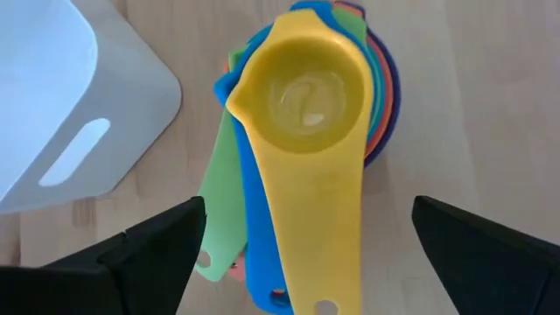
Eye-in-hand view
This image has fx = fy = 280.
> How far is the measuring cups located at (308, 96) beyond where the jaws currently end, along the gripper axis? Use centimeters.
3.6 cm
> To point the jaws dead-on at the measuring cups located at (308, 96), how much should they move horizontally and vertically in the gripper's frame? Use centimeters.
right by 0.2 cm / up by 3.7 cm
